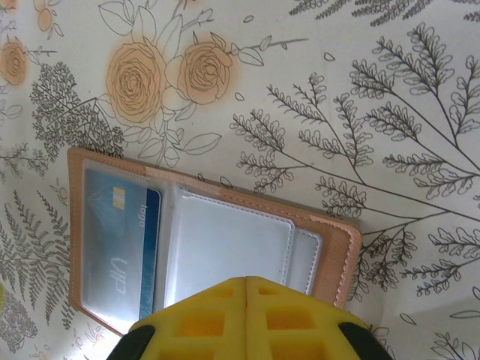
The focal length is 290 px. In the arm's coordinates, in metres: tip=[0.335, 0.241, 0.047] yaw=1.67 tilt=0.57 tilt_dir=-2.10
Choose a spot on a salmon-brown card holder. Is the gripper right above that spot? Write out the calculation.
Salmon-brown card holder: pixel (220, 232)
Spot straight below the gripper: (281, 256)
Error right in the picture ≈ -0.029 m
Error up in the picture ≈ 0.006 m
Picture right, in the arm's axes = (cos(yaw), sin(yaw)) = (cos(1.67), sin(1.67)) = (-0.099, 0.995)
Picture up, in the arm's axes = (-sin(yaw), cos(yaw)) = (-0.995, -0.099)
Move = error right · picture right + error up · picture up = -0.029 · (-0.099, 0.995) + 0.006 · (-0.995, -0.099) = (-0.003, -0.029) m
Goal = tip + move = (0.335, 0.241) + (-0.003, -0.029) = (0.332, 0.212) m
Distance to move = √((-0.003)² + (-0.029)²) = 0.029 m
Lined up (within 0.02 m)? 0.029 ≥ 0.02, so no
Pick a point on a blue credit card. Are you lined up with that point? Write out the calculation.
Blue credit card: pixel (121, 208)
Spot straight below the gripper: (281, 256)
Error right in the picture ≈ -0.091 m
Error up in the picture ≈ 0.012 m
Picture right, in the arm's axes = (cos(yaw), sin(yaw)) = (cos(1.67), sin(1.67)) = (-0.099, 0.995)
Picture up, in the arm's axes = (-sin(yaw), cos(yaw)) = (-0.995, -0.099)
Move = error right · picture right + error up · picture up = -0.091 · (-0.099, 0.995) + 0.012 · (-0.995, -0.099) = (-0.003, -0.092) m
Goal = tip + move = (0.335, 0.241) + (-0.003, -0.092) = (0.332, 0.149) m
Distance to move = √((-0.003)² + (-0.092)²) = 0.092 m
Lined up (within 0.02 m)? 0.092 ≥ 0.02, so no
